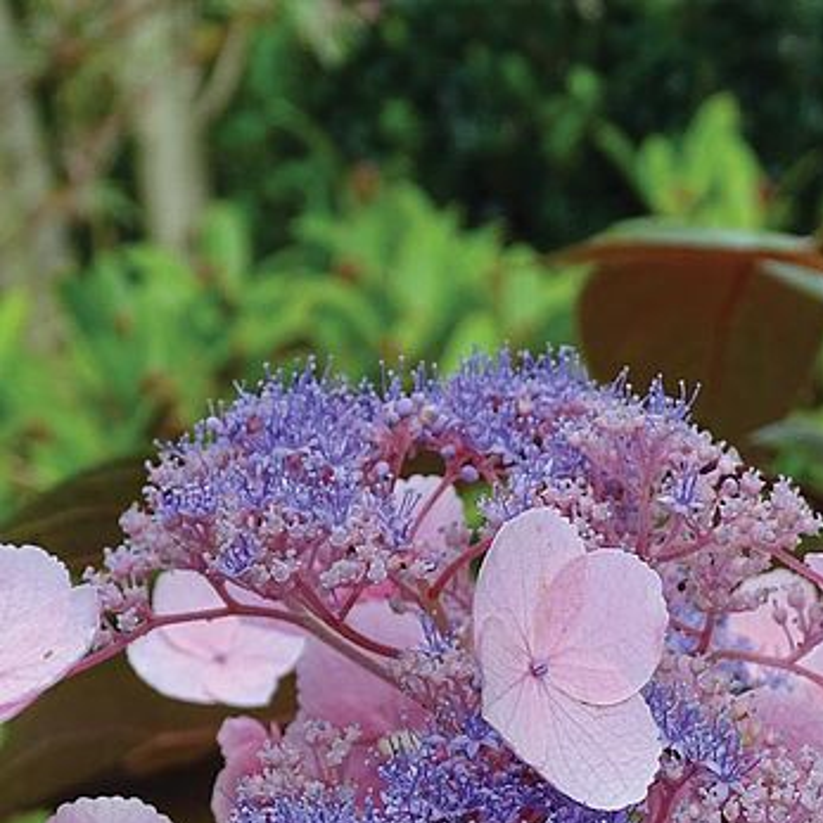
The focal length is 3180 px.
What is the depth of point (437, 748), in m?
0.46
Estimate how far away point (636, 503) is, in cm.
48.8
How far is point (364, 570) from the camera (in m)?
0.47
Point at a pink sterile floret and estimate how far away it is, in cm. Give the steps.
Location: (570, 658)
Opposite edges: (532, 511), (608, 807)
Size in the image = sqrt((608 - 532)**2 + (807 - 511)**2) = 306 px
True size ~ 4.4 cm
Depth = focal length * true size / size in the image = 3180 * 4.4 / 306 = 45.7 cm
